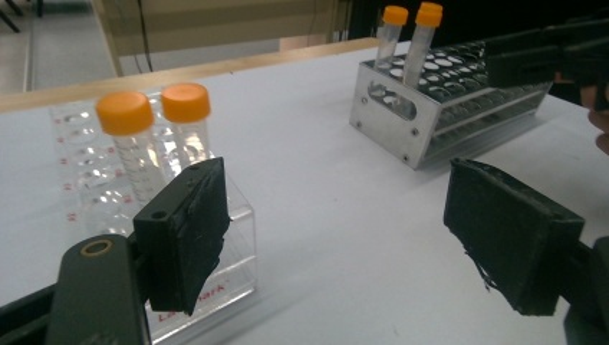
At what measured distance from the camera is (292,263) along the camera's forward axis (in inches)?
8.50

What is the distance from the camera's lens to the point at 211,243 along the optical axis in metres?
0.083

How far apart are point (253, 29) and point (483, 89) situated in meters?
1.521

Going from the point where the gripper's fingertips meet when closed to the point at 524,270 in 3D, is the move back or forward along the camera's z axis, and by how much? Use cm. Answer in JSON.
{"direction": "back", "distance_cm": 4.2}

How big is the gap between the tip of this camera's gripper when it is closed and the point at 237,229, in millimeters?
70

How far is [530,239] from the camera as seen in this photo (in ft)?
0.224

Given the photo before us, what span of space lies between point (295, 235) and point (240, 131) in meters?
0.151

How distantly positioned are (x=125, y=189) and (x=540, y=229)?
17.4 cm

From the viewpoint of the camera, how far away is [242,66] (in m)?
0.523

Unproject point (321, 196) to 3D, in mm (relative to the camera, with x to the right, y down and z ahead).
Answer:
(14, 21, 270)

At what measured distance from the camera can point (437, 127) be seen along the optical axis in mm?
282

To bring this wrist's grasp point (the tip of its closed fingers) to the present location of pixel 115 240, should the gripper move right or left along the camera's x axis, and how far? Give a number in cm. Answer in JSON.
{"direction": "left", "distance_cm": 4.9}

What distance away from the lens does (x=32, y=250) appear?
0.208 meters

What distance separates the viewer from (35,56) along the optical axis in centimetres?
213.4

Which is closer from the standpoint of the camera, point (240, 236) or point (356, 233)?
point (240, 236)

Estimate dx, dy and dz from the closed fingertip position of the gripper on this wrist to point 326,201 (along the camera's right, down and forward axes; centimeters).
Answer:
(0.9, 2.3, 15.4)

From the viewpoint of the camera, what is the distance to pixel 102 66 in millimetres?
2075

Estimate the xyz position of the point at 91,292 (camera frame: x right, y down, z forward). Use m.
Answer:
(-0.035, 0.020, 0.050)

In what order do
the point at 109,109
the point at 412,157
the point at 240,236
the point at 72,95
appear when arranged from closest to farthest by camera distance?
the point at 109,109 < the point at 240,236 < the point at 412,157 < the point at 72,95

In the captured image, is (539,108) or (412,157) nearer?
(412,157)

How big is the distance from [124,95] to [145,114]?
1.3 cm

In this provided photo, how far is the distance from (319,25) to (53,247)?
1.768 meters

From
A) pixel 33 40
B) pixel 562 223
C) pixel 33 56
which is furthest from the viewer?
pixel 33 40

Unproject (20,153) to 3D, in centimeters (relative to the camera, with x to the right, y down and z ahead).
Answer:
(-26.0, -1.8, 28.4)

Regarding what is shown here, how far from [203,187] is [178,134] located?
7.7cm

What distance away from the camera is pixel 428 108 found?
0.270 metres

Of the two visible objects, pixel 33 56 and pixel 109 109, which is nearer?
pixel 109 109
